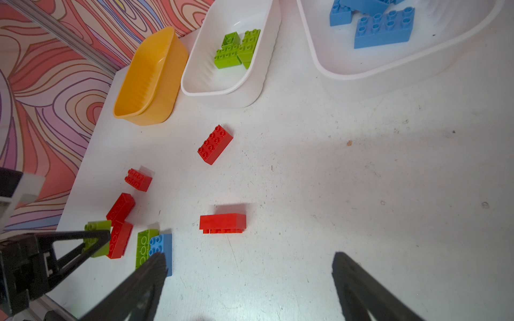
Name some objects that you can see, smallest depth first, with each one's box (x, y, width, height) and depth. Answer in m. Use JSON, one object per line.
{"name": "white plastic bin", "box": [297, 0, 207, 101], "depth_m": 0.226}
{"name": "blue toy brick", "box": [354, 7, 61, 42], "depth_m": 0.236}
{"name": "red toy brick", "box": [199, 213, 47, 21], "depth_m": 0.245}
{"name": "white plastic bin", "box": [181, 0, 100, 109], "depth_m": 0.278}
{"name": "blue toy brick", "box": [330, 0, 22, 26], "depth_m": 0.284}
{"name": "blue toy brick", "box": [149, 234, 23, 43], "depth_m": 0.310}
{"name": "red toy brick", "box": [198, 125, 35, 40], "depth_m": 0.318}
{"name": "red toy brick", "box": [107, 221, 26, 38], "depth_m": 0.366}
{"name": "red toy brick", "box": [106, 193, 29, 29], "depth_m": 0.388}
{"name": "red toy brick", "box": [125, 169, 27, 23], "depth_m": 0.390}
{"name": "yellow plastic bin", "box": [113, 26, 75, 99], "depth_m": 0.532}

